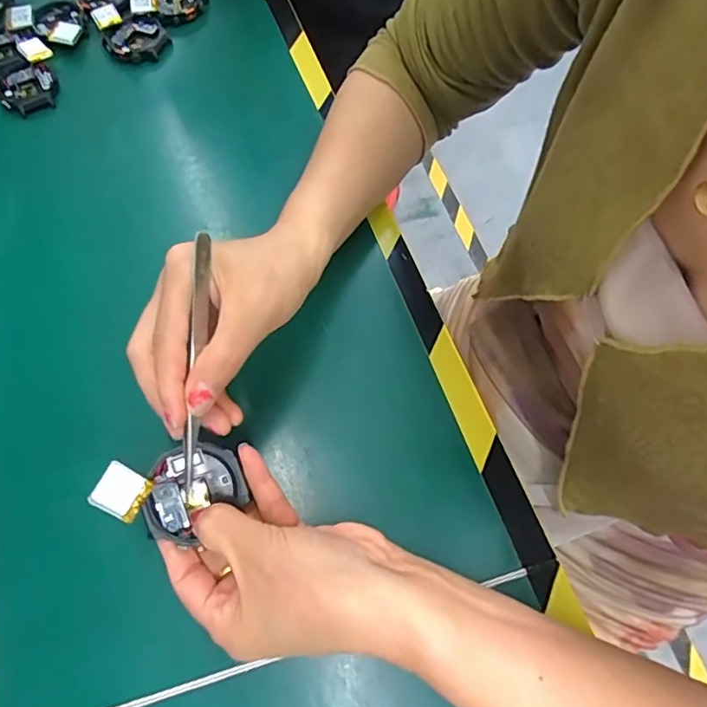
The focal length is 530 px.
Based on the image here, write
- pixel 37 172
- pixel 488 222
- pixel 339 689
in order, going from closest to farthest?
pixel 339 689, pixel 37 172, pixel 488 222

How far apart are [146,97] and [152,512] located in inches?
13.71

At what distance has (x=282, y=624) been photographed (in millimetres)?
214

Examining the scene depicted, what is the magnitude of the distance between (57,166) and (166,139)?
90 mm

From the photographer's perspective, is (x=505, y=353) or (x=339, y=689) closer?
(x=339, y=689)

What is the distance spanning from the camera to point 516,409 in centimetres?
42.5

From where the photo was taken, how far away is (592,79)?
0.25 m

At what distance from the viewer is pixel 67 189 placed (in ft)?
1.30

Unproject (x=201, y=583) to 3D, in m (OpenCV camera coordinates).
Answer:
(-0.072, 0.108, 0.241)

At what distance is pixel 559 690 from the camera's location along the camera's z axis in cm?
21.4

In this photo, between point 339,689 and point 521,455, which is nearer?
point 339,689

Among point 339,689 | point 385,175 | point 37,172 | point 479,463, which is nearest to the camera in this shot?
point 339,689

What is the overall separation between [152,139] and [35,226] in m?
0.12

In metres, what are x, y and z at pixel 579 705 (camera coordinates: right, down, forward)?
(0.084, 0.134, 0.213)

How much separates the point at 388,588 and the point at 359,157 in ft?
0.81

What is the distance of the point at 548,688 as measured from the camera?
21.5 centimetres

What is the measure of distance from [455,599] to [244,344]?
14.1 centimetres

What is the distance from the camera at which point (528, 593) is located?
0.28 meters

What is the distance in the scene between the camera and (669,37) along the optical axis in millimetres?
211

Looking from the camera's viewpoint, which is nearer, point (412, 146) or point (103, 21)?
point (412, 146)

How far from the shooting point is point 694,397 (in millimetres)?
223

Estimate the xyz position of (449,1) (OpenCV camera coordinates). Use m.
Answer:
(0.052, -0.198, 0.306)

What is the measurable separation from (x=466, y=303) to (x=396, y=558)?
37.6 centimetres
